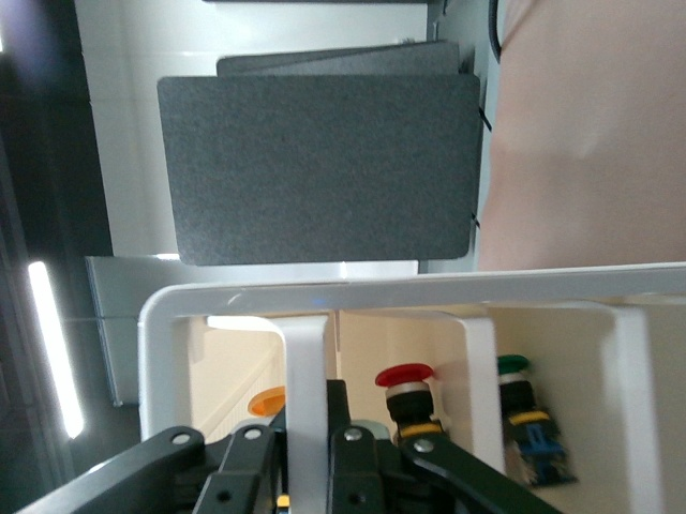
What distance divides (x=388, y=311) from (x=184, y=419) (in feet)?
0.315

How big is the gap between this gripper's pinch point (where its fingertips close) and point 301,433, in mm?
41

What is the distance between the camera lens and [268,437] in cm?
11.6

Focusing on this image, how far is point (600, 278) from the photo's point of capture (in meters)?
0.170

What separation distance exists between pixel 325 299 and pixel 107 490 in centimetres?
9.4

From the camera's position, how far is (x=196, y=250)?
263.8 centimetres

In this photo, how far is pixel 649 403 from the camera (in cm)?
17.5

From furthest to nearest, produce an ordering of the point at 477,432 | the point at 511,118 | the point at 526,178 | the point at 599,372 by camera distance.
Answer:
the point at 511,118
the point at 526,178
the point at 599,372
the point at 477,432

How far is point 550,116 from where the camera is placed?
41.4 cm

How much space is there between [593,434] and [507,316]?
0.095 metres

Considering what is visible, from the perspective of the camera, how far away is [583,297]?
17.1 cm

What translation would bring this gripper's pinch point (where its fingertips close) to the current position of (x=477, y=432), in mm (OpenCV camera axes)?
(66, 10, 10)

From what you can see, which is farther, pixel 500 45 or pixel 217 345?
pixel 500 45

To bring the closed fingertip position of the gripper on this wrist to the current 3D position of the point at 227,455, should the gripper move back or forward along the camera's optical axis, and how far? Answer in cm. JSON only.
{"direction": "back", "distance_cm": 6.1}

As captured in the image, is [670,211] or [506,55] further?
[506,55]

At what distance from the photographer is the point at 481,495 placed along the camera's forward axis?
0.093 metres

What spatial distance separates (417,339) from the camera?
0.277 m

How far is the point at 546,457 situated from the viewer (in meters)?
0.236

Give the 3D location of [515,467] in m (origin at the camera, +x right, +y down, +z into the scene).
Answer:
(0.099, 0.122, 0.243)

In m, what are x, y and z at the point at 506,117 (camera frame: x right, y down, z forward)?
(0.199, -0.180, 0.515)

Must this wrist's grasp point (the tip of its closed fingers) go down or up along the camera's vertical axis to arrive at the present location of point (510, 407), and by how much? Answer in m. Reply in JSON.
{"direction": "down", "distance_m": 0.028}

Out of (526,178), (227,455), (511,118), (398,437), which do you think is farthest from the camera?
(511,118)

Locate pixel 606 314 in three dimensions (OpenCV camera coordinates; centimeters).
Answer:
(11.6, 2.4, 18.5)

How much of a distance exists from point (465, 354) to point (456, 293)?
0.031 meters

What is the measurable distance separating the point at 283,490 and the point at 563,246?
37.8 centimetres

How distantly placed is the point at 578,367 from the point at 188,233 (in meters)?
2.642
